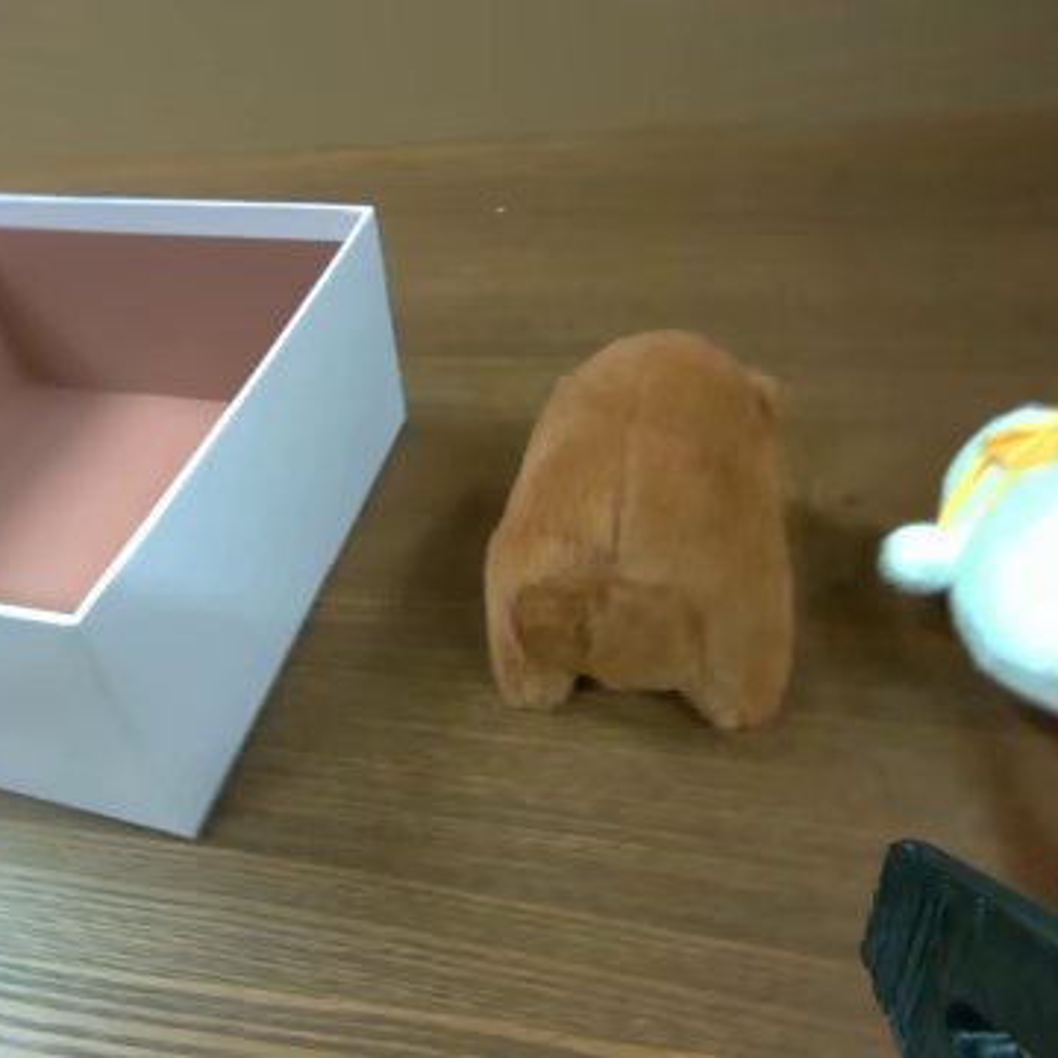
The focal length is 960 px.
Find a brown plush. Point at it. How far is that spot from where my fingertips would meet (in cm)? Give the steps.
Where the fingertips would meet: at (421, 875), depth ≈ 9.5 cm
Brown plush: at (639, 562), depth ≈ 22.8 cm
Forward = object depth − fingertip depth = 22.8 − 9.5 = 13.3 cm
Right of the fingertips ≈ 5.2 cm
Down from the fingertips ≈ -2.6 cm
Total distance = √(forward² + right² + down²) = √(13.3² + 5.2² + (-2.6)²) = 14.5 cm
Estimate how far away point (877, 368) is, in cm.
38.1
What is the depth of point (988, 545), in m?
0.244
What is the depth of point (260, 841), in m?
0.259
